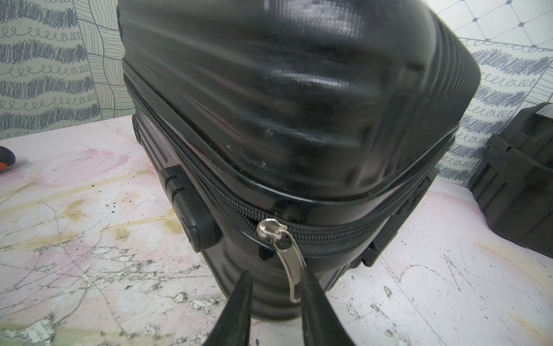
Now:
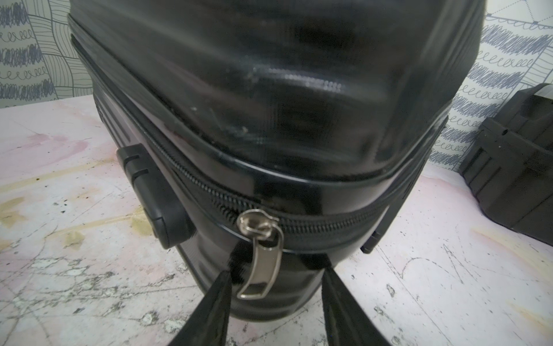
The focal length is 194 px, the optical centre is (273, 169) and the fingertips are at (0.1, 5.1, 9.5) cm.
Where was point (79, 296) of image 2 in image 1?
[128, 276]
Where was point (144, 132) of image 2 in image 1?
[186, 158]
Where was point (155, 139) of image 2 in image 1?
[196, 164]
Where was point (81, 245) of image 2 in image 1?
[128, 238]
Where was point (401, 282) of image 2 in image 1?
[398, 285]
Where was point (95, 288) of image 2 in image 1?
[139, 272]
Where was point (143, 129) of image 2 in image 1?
[186, 156]
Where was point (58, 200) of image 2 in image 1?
[108, 202]
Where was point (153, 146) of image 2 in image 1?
[192, 168]
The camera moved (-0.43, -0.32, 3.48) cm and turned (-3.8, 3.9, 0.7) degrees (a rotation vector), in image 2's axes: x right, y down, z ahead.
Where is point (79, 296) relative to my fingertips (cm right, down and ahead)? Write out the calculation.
Match in image 1: (128, 276)
Lens distortion: small
Without the rotation = (128, 276) rotated by (3.8, -3.9, -0.7) degrees = (113, 267)
Disparity in x = 113 - 79 = 34 px
Pixels from centre = 113 - 273 = -160 px
Depth = (focal length * move right - pixels from centre * move ahead) / disparity = (194 * (-0.43) - (-160) * 3.48) / 34 = (-83.42 - (-556.8)) / 34 = 473.38 / 34 = 13.9 cm
Right of the camera: about -13.9 cm
Down from the camera: about 8.5 cm
Offset = (right, down, depth) - fingertips = (-13.9, 8.5, 13.9) - (0.1, 5.1, 9.5) = (-14.0, 3.4, 4.4) cm
Between the fingers? no
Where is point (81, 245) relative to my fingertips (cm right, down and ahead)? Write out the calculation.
Match in image 1: (128, 238)
Lens distortion: small
Without the rotation = (128, 238) rotated by (3.8, -3.9, -0.7) degrees = (111, 229)
Disparity in x = 111 - 81 = 30 px
Pixels from centre = 111 - 273 = -162 px
Depth = (focal length * move right - pixels from centre * move ahead) / disparity = (194 * (-0.43) - (-162) * 3.48) / 30 = (-83.42 - (-563.76)) / 30 = 480.34 / 30 = 16.0 cm
Right of the camera: about -15.9 cm
Down from the camera: about 5.9 cm
Offset = (right, down, depth) - fingertips = (-15.9, 5.9, 16.0) - (0.1, 5.1, 9.5) = (-16.0, 0.8, 6.5) cm
Between the fingers? no
